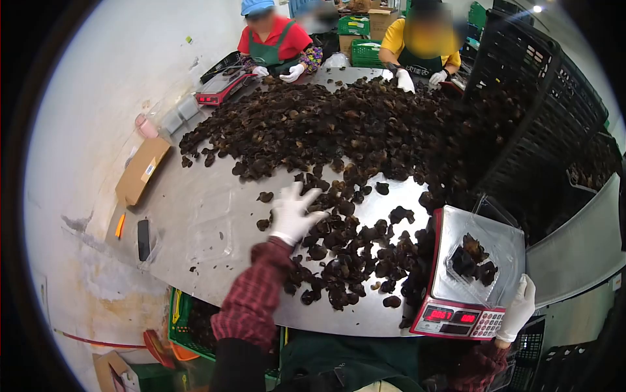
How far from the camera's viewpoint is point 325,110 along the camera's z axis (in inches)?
25.16

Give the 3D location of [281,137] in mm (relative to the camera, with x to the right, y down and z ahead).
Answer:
(-171, -236, 647)

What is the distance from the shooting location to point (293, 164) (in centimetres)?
63.3

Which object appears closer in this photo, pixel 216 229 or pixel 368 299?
pixel 368 299

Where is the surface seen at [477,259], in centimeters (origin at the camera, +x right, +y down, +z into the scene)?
(33.1, 12.1, 35.1)

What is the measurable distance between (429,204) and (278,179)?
484mm

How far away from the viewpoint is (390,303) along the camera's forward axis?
0.424 m

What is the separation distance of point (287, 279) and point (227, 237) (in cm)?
23.7

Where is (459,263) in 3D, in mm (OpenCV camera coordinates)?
(257, 114, 327)

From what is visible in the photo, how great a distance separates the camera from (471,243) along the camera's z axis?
34.2cm

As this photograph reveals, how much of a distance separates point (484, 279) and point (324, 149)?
0.595 metres

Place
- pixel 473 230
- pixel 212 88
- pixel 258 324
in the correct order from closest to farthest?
pixel 258 324 → pixel 473 230 → pixel 212 88

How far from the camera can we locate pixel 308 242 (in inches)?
20.44

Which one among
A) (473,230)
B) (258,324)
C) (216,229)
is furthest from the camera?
(216,229)

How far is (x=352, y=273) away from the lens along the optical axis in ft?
1.498

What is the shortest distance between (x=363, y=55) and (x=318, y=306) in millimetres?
2565

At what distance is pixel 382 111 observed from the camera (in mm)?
609

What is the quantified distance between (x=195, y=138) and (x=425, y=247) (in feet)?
3.374

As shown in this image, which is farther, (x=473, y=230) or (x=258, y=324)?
(x=473, y=230)

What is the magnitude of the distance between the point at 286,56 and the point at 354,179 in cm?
103.1

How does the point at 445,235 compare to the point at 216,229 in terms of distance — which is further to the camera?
the point at 216,229

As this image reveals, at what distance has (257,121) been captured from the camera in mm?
641

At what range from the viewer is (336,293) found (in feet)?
1.461
